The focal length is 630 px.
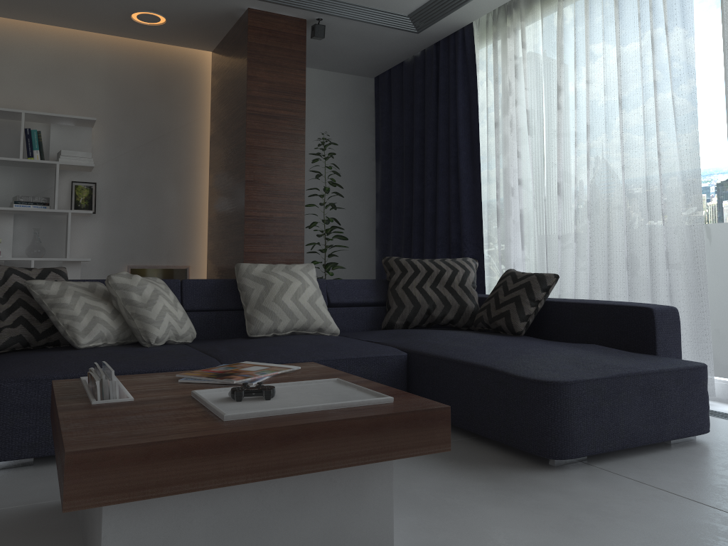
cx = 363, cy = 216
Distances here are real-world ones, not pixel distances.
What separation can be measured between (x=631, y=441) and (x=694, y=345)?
128 centimetres

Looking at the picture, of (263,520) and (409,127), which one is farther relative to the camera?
(409,127)

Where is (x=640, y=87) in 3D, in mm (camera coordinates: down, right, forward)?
(-746, 1591, 3607)

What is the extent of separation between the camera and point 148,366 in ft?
7.52

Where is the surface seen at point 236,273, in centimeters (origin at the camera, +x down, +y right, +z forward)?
(30, -68, 333)

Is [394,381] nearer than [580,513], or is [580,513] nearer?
[580,513]

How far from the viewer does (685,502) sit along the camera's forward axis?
1.77 metres

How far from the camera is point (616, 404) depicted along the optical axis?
7.13 ft

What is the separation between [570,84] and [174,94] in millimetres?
3263

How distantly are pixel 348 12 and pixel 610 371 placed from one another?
3.31 m

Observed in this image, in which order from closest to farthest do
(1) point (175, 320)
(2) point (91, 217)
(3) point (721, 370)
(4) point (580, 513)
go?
1. (4) point (580, 513)
2. (1) point (175, 320)
3. (3) point (721, 370)
4. (2) point (91, 217)

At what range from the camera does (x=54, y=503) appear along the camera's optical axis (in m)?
1.76

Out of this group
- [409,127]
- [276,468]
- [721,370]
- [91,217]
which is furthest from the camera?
[409,127]

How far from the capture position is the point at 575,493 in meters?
1.85

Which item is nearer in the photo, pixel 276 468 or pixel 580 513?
pixel 276 468

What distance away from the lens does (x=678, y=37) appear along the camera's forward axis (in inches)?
133

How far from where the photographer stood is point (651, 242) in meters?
3.44

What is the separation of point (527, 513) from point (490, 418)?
622mm

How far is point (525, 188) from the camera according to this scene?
4.34 metres

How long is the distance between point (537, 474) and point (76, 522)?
1358 millimetres

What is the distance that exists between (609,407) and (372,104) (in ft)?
14.6

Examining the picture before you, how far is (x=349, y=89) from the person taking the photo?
607 centimetres

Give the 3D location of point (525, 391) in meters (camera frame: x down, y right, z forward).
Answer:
(0.60, 0.56, 2.16)
